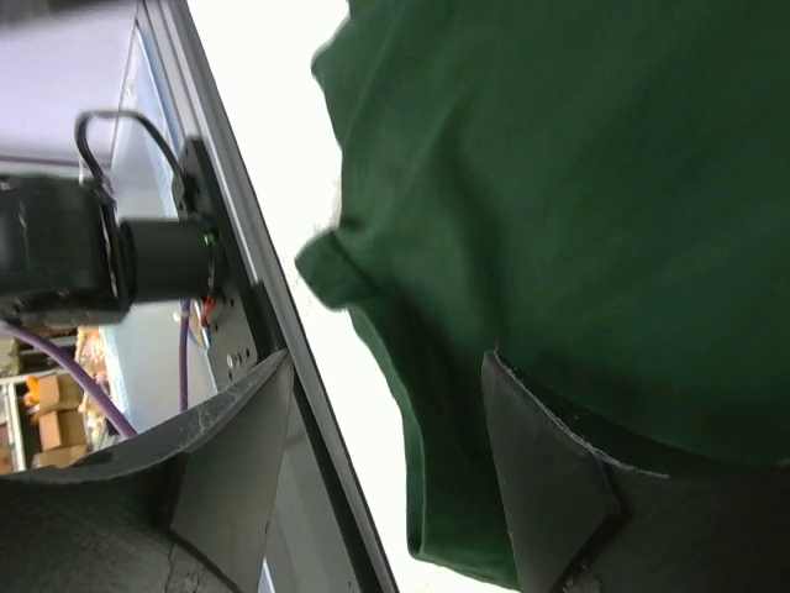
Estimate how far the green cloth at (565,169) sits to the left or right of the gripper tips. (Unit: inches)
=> Relative to the jaws, the side-to-side position of the green cloth at (565,169) is 2.1 in right.
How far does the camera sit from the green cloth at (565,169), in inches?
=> The scene depth at the green cloth at (565,169) is 5.7 in.
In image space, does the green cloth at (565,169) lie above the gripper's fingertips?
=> Yes.
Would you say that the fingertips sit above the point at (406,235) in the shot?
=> No.
